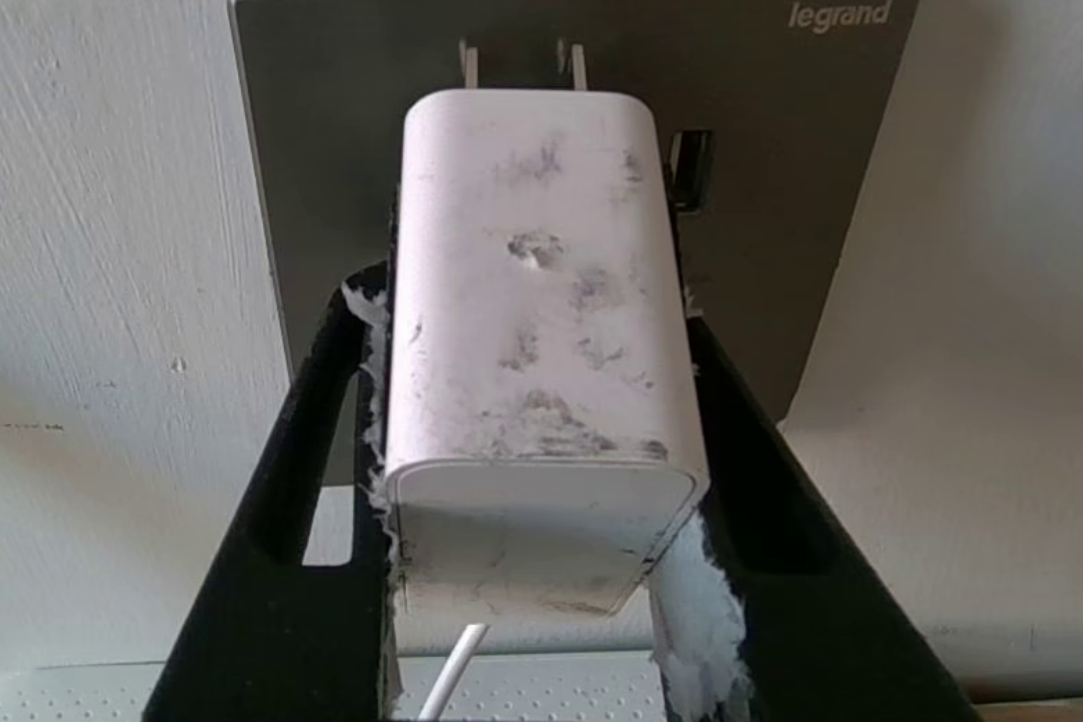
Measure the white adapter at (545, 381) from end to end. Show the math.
Actual size ~ 6.1 cm
Edges: (545, 90), (545, 615)
Size in pixels = 615 - 90 = 525 px
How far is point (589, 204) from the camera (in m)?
0.095
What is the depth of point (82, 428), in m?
0.164
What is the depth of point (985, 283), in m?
0.151
